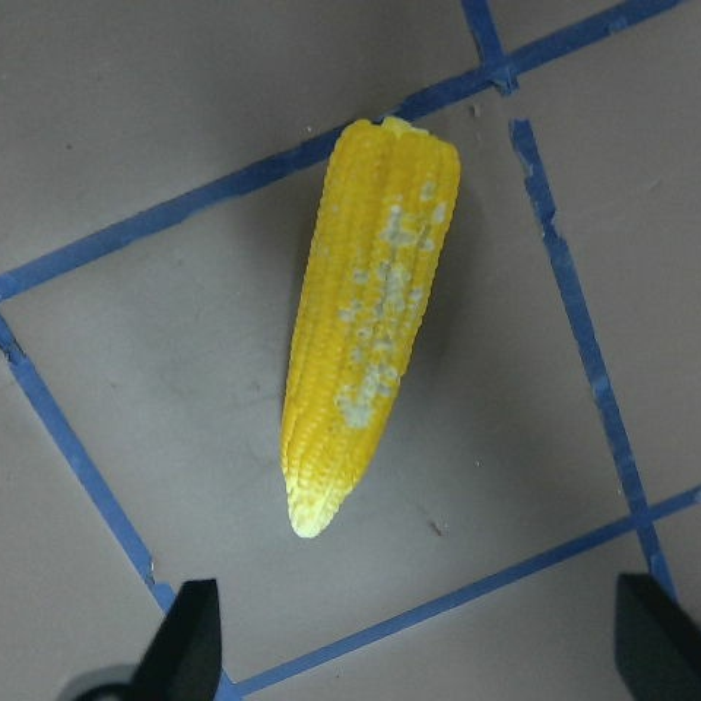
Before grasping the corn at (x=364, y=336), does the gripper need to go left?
yes
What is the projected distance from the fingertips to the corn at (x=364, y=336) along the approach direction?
That'd be 10.7 centimetres.
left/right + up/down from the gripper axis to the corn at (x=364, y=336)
Move 1.2 centimetres left and 5.2 centimetres up.
